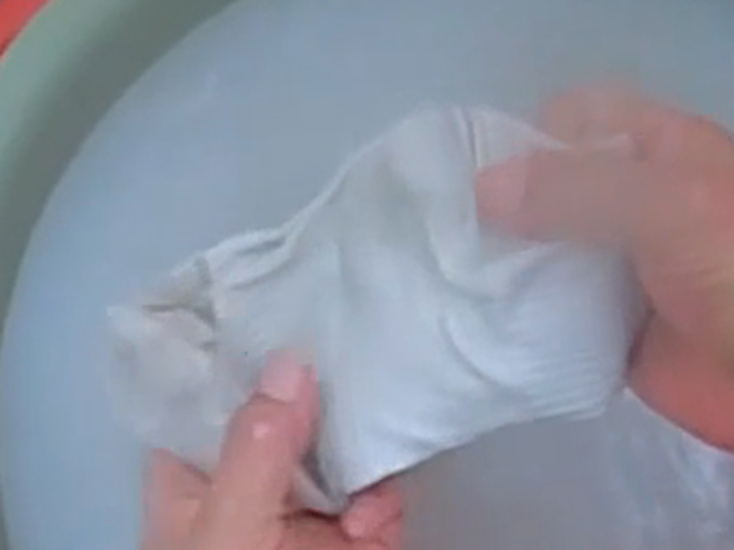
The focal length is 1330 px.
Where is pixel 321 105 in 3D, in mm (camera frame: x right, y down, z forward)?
(-20, -73, 565)

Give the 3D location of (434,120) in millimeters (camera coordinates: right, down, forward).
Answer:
(19, -46, 390)

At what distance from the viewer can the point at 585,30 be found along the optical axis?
57.1 cm

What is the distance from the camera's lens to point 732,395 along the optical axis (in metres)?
0.373

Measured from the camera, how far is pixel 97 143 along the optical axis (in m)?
0.529

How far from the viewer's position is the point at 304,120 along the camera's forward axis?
56.5cm

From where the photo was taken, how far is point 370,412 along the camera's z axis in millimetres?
401

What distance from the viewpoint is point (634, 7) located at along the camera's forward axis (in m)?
0.566

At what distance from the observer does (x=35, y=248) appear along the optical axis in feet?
1.712

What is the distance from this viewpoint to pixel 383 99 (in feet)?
1.879

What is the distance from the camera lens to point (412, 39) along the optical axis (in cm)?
56.9

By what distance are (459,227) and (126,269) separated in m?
0.202

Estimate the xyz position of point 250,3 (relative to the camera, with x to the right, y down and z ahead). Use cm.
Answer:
(-4.8, -11.3, 54.6)
